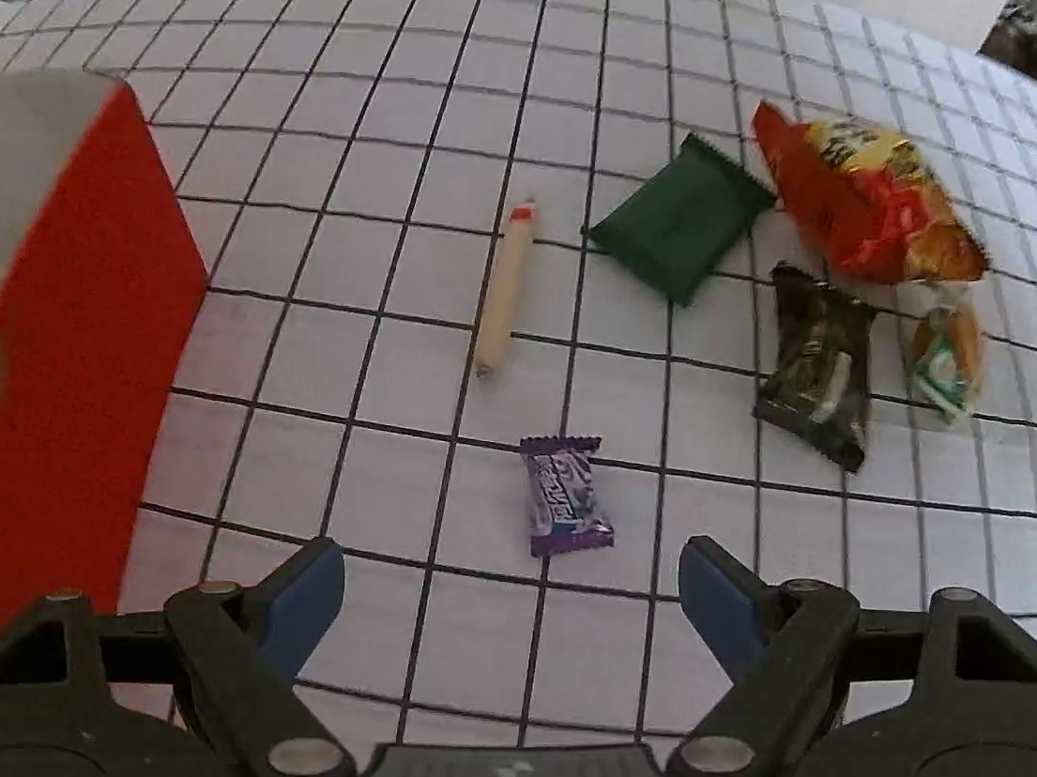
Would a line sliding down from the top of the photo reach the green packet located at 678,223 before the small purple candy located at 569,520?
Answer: yes
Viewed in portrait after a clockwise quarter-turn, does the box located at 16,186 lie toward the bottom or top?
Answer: top
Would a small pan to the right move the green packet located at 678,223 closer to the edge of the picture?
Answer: no
